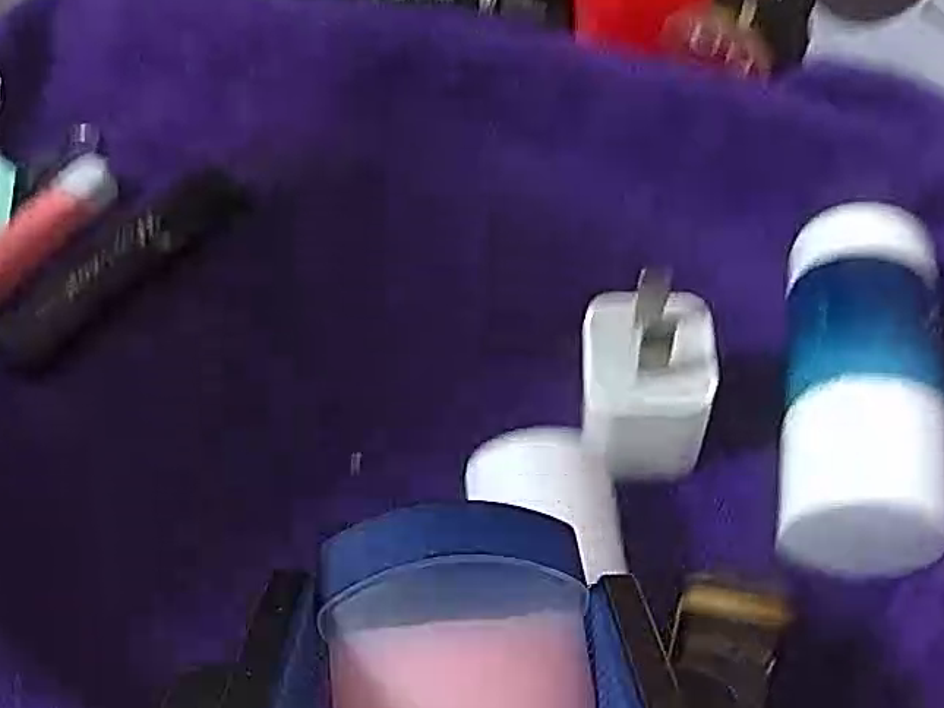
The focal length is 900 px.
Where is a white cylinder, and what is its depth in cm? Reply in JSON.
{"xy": [543, 468], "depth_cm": 16.5}
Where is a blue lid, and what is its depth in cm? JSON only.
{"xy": [420, 534], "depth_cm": 11.4}
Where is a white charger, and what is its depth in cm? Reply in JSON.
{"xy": [649, 348], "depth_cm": 17.0}
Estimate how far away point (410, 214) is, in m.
0.242
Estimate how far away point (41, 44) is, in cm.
28.7
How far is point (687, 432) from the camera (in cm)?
17.4
